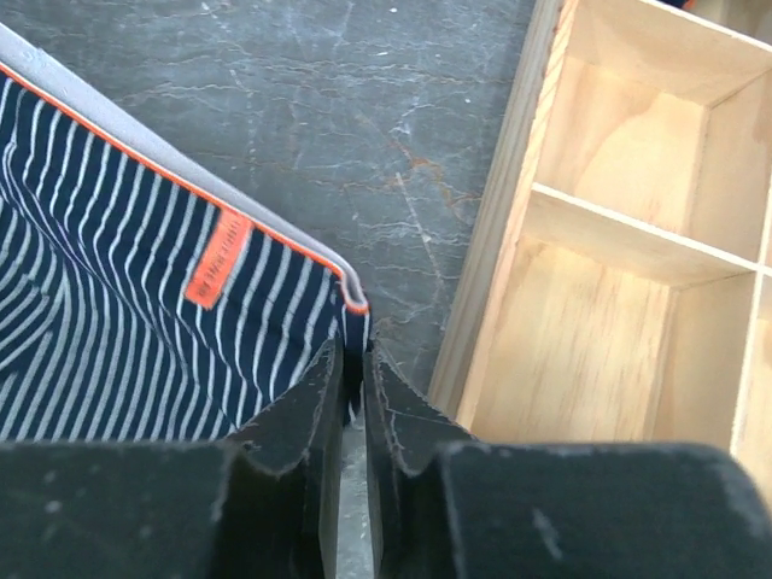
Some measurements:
Suppose you drive the end effector forward by 0.099 m. Would you still come up short of the striped cloth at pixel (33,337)? Return JSON.
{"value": false}
Left or right of the gripper: the striped cloth? Return JSON.
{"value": "left"}
